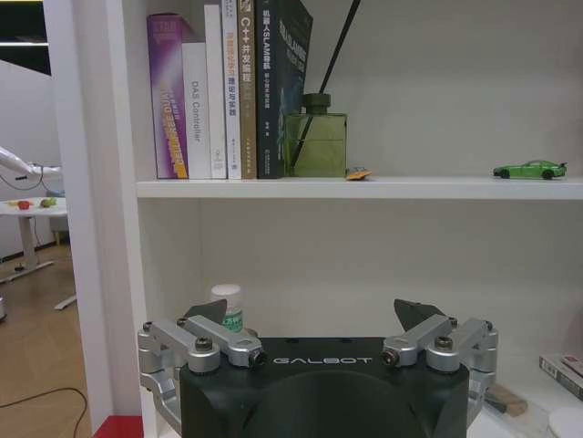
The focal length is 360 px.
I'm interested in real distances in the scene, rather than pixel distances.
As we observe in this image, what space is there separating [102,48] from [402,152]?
56.1 cm

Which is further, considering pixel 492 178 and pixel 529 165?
pixel 492 178

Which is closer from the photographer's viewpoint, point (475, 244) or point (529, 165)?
point (529, 165)

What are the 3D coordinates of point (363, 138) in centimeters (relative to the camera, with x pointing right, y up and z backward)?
(12.2, 15.1, -63.0)

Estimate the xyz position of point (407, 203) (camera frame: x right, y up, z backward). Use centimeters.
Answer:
(20.4, 3.8, -64.4)

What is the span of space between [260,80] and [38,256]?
459.2 cm

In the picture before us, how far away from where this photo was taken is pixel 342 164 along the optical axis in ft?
1.683

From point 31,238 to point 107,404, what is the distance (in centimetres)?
344.5

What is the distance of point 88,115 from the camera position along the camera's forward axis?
0.653 meters

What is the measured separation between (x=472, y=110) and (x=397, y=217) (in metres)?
0.221

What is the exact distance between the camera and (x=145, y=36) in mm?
438

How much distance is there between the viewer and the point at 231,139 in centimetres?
45.6

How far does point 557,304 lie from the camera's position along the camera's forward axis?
26.26 inches

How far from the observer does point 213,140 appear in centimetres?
45.8

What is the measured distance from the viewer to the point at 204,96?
45.2 cm

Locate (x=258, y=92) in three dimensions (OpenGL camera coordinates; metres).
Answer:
(-0.044, 0.163, -0.444)

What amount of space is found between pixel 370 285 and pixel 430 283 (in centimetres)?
11.2

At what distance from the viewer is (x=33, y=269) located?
3499mm

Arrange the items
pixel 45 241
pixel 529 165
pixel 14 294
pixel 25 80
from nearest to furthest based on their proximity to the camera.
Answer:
pixel 529 165
pixel 14 294
pixel 25 80
pixel 45 241

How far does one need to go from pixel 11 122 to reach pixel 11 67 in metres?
0.549

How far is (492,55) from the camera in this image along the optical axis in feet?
1.950

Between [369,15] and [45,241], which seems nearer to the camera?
[369,15]

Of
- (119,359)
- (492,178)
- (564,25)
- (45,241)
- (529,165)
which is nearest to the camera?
(529,165)
